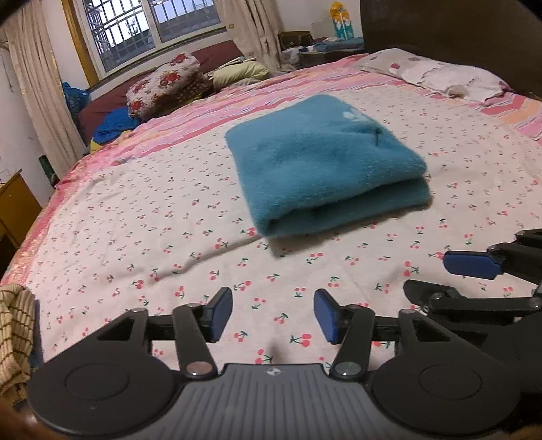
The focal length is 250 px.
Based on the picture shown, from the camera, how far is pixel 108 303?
0.901 feet

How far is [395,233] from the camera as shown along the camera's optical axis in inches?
10.31

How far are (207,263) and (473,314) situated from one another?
271mm

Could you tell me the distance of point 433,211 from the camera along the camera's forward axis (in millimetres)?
268

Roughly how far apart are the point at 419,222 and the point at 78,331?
18.09 inches

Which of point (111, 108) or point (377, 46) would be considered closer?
point (377, 46)

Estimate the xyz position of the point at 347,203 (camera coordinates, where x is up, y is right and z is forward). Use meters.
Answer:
(0.034, 0.081, 0.267)

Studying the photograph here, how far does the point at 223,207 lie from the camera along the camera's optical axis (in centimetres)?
35.5

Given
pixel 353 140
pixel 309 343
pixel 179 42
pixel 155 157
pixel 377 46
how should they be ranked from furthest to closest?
pixel 179 42 → pixel 377 46 → pixel 155 157 → pixel 353 140 → pixel 309 343

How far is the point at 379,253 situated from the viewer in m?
0.25

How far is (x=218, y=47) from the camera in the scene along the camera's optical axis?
5.585 ft

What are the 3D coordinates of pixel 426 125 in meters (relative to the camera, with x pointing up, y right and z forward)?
(0.232, 0.322, 0.427)

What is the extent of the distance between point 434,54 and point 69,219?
1597mm

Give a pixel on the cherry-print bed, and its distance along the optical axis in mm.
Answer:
(142, 217), 399 mm

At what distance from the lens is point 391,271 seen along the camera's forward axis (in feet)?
0.73

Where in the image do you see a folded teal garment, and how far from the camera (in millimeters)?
(322, 166), 268 millimeters

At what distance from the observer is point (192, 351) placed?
0.07 metres

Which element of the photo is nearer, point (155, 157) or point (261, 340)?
point (261, 340)
